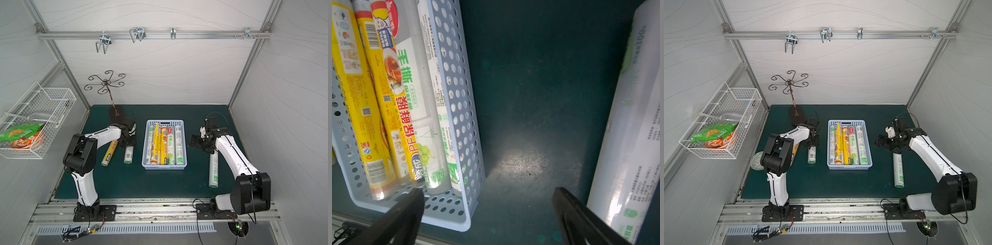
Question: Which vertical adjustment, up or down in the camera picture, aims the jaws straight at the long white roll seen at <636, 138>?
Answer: up

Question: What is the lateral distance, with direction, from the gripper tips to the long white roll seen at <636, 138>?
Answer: 0.144 m to the right

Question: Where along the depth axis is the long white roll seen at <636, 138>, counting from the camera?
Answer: 0.134 m

